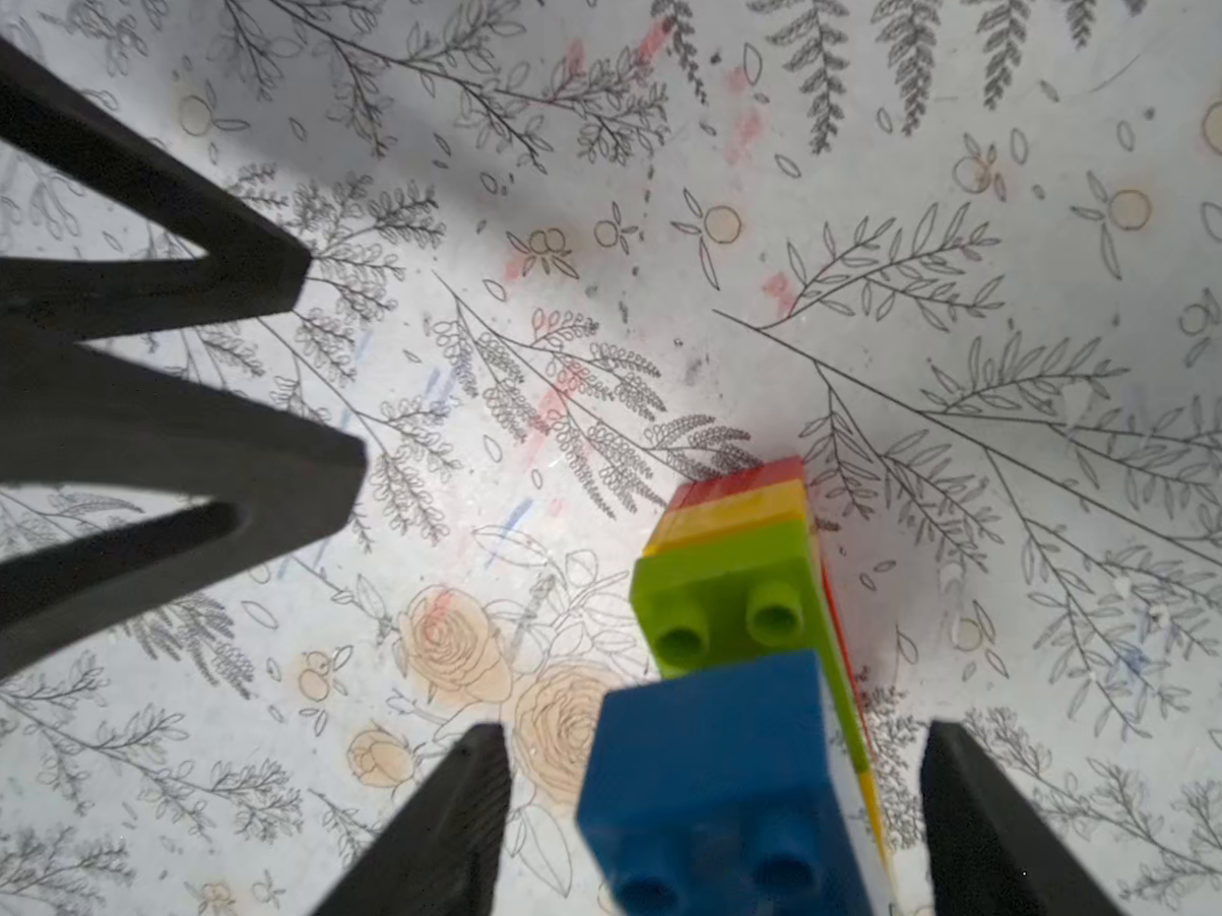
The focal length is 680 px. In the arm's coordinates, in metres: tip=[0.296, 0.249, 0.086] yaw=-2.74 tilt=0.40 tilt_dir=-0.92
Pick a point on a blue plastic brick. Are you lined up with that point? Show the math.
Blue plastic brick: pixel (726, 826)
Spot straight below the gripper: (718, 760)
Offset right in the picture ≈ 0.003 m
Offset up in the picture ≈ 0.003 m
Picture right, in the arm's axes = (cos(yaw), sin(yaw)) = (cos(-2.74), sin(-2.74)) = (-0.920, -0.391)
Picture up, in the arm's axes = (-sin(yaw), cos(yaw)) = (0.391, -0.920)
Move = offset right × picture right + offset up × picture up = 0.003 × (-0.920, -0.391) + 0.003 × (0.391, -0.920) = (-0.002, -0.004) m
New position = tip + move = (0.296, 0.249) + (-0.002, -0.004) = (0.294, 0.245) m
Distance to move = √((-0.002)² + (-0.004)²) = 0.004 m
Lined up (within 0.02 m)? 0.004 < 0.02, so yes
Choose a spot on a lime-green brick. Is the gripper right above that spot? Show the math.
Lime-green brick: pixel (726, 597)
Spot straight below the gripper: (718, 760)
Offset right in the picture ≈ 0.000 m
Offset up in the picture ≈ 0.014 m
Picture right, in the arm's axes = (cos(yaw), sin(yaw)) = (cos(-2.74), sin(-2.74)) = (-0.920, -0.391)
Picture up, in the arm's axes = (-sin(yaw), cos(yaw)) = (0.391, -0.920)
Move = offset right × picture right + offset up × picture up = 0.000 × (-0.920, -0.391) + 0.014 × (0.391, -0.920) = (0.005, -0.013) m
New position = tip + move = (0.296, 0.249) + (0.005, -0.013) = (0.301, 0.236) m
Distance to move = √(0.005² + (-0.013)²) = 0.014 m
Lined up (within 0.02 m)? 0.014 < 0.02, so yes
